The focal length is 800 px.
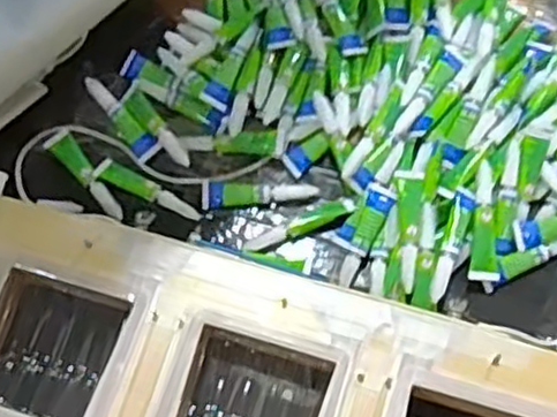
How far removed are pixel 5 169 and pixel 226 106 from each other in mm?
170

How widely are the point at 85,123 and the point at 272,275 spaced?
0.19 metres

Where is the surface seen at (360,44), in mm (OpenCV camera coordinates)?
(60, -121, 594)

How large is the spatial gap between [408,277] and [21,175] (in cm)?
29.2

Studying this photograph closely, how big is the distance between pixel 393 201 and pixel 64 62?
27.6cm

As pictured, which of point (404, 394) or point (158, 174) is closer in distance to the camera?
point (404, 394)

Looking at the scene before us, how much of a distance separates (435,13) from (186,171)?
22.0 cm

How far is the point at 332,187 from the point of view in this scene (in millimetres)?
579

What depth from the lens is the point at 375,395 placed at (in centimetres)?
48.1

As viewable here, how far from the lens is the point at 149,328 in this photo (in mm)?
500

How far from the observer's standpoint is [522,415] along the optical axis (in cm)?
48.0

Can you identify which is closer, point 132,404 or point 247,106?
point 132,404

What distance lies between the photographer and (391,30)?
0.60 m

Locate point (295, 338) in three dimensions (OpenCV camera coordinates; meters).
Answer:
(0.011, 0.082, 0.498)

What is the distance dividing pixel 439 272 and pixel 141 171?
0.23 metres

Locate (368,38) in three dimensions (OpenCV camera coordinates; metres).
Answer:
(0.067, -0.126, 0.597)

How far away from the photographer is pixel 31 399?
0.49 metres

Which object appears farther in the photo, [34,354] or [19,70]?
[19,70]

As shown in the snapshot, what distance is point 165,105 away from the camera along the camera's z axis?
60.0cm

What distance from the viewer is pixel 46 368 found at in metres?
0.50

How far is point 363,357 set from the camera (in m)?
0.49
